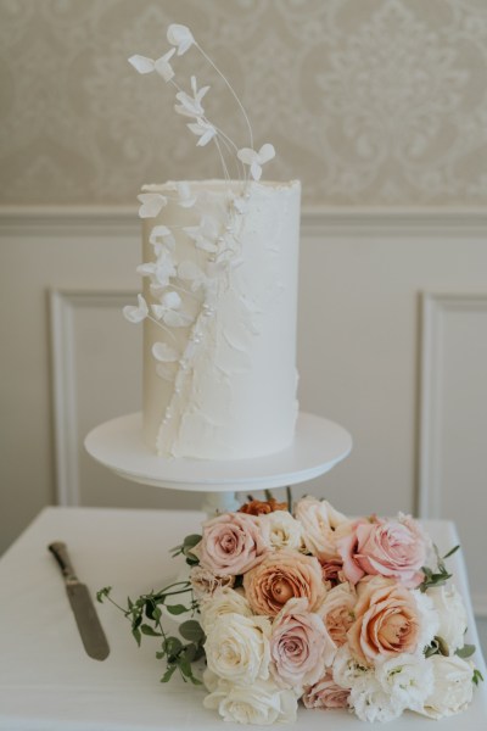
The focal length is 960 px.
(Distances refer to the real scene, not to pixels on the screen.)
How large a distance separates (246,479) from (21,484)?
1.19 meters

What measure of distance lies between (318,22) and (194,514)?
0.98m

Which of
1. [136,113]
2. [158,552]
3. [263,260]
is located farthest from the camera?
[136,113]

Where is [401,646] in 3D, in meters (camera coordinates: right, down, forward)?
(0.15, 0.27, 0.93)

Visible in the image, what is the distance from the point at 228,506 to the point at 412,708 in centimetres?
38

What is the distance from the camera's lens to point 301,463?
3.70 ft

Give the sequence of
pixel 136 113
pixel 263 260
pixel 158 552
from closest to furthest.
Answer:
pixel 263 260, pixel 158 552, pixel 136 113

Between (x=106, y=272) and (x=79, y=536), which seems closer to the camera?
(x=79, y=536)

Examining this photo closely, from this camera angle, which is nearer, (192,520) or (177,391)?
(177,391)

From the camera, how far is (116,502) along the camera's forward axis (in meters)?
2.12

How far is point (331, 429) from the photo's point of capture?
1.29 m

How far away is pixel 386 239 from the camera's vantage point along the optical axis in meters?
1.93

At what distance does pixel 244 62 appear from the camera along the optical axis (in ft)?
6.21

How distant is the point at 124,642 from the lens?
115 cm

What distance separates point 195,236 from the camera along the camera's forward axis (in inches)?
42.0

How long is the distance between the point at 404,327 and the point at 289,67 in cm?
57

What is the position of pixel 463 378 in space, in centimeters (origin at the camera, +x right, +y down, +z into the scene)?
(45, 3, 197)

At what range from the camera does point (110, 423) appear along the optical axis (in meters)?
1.31

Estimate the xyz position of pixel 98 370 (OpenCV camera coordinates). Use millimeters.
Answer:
(-313, 12, 2066)

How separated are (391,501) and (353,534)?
3.42ft

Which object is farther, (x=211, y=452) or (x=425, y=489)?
(x=425, y=489)

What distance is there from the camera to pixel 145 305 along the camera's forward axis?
1110mm

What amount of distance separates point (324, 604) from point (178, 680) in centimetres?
20
